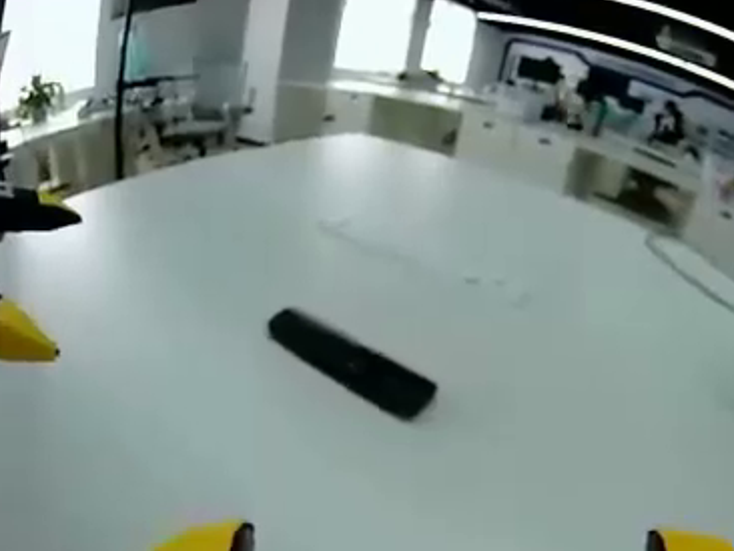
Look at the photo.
What is the depth value of the spot at <450, 545> (m)? Return JSON. Answer: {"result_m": 0.198}
Which is more close to camera, the spot at <472, 145> or the spot at <285, 133>? Return JSON. Answer: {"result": "spot at <472, 145>"}
Identify the one closer to the camera: the spot at <724, 77> or the spot at <378, 145>. Return JSON. Answer: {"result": "spot at <378, 145>"}
Now find how far the spot at <634, 365> is from the spot at <724, 77>. (Unit: m) Return JSON. Answer: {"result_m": 5.009}
Say which is nearer to the lens: the spot at <634, 365> or the spot at <372, 273>. Return JSON. Answer: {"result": "spot at <634, 365>"}
Tell me the distance between the spot at <372, 273> and the spot at <450, 545>. (Unit: m) Return JSON. Answer: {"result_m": 0.312}
